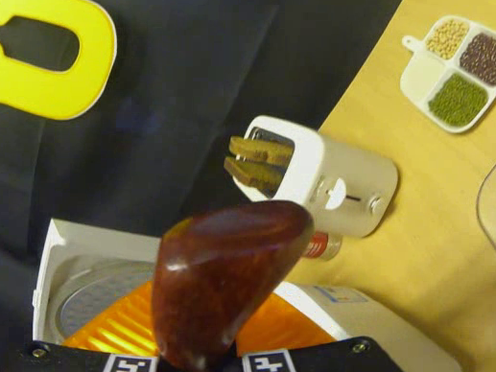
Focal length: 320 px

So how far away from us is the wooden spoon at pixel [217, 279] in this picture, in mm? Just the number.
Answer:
60
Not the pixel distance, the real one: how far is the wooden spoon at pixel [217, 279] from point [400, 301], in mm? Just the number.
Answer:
377
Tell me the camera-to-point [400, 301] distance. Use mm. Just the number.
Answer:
337
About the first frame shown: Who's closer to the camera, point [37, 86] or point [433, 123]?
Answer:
point [433, 123]
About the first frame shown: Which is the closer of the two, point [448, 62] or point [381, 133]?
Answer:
point [448, 62]
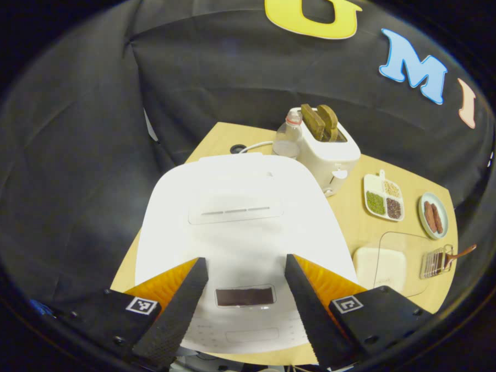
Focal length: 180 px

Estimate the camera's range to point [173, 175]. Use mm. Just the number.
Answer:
276
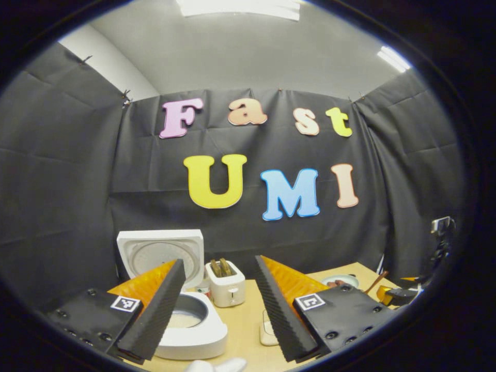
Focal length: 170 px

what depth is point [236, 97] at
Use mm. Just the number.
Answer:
1094
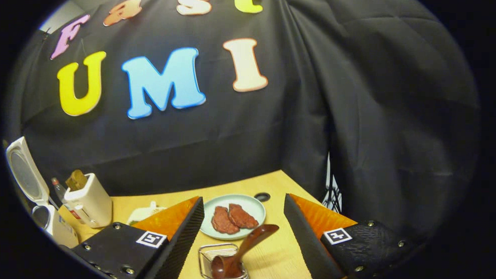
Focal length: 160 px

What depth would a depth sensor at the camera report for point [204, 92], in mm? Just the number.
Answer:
643
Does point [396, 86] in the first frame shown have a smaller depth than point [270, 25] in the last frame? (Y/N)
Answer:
Y.
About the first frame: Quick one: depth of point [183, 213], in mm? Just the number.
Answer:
711
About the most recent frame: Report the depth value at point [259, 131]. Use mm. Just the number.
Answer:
722
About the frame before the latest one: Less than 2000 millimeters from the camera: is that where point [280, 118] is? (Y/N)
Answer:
Y.
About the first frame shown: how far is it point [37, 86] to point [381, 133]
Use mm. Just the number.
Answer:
646
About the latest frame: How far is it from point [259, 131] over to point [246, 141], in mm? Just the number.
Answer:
76
